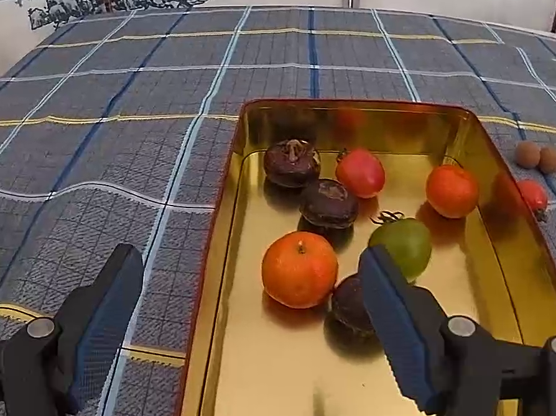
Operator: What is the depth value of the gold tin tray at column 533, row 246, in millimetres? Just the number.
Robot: 166
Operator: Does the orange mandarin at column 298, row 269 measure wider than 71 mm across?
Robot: No
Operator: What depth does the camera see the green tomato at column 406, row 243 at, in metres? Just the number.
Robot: 0.193
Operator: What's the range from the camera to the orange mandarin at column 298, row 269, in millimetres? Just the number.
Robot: 184
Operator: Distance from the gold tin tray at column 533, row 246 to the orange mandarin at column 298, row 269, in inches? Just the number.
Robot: 5.3
